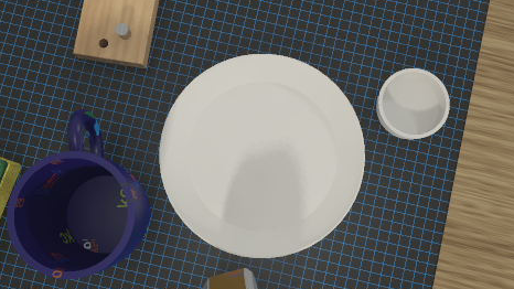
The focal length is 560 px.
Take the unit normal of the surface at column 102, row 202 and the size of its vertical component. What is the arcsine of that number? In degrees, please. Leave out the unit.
90
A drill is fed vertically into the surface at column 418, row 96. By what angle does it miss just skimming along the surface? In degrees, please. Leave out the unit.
90
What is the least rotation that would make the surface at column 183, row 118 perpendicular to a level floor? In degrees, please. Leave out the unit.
61
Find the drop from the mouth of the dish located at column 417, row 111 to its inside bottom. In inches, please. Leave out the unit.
0.6
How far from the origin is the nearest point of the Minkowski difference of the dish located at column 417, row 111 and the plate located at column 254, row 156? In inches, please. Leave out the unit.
0.7
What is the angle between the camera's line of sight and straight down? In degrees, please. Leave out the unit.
7
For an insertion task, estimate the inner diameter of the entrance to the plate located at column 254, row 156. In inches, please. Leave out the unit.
6.3
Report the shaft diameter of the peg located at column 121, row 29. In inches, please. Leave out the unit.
0.4
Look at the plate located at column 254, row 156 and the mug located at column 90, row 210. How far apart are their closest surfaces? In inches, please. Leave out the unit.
0.6
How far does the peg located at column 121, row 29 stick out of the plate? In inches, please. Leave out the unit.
0.4
